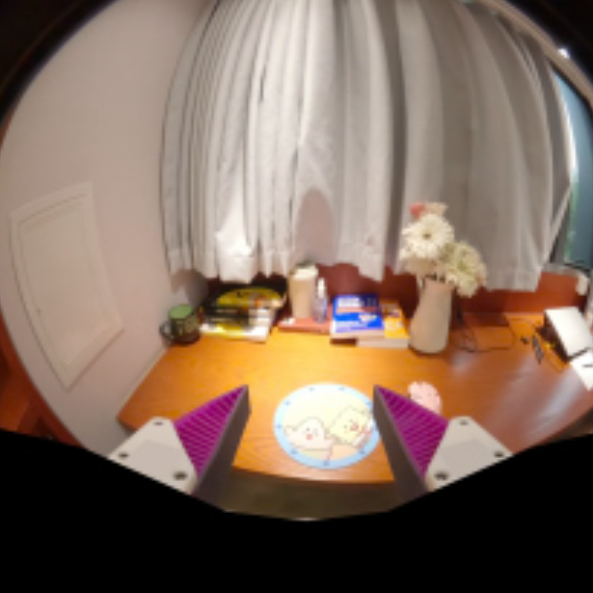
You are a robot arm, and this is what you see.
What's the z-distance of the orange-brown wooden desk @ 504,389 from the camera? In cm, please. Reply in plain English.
The orange-brown wooden desk @ 504,389 sits 45.0cm from the camera.
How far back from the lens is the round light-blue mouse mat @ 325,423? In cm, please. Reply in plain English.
The distance between the lens and the round light-blue mouse mat @ 325,423 is 46.1cm.
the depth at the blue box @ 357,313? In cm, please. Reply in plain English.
In this image, the depth of the blue box @ 357,313 is roughly 72.8cm.
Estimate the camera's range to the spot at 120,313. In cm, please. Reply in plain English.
The spot at 120,313 appears at a camera distance of 49.5cm.
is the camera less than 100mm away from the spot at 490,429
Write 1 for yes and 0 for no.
0
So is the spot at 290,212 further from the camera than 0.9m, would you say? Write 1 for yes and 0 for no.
0
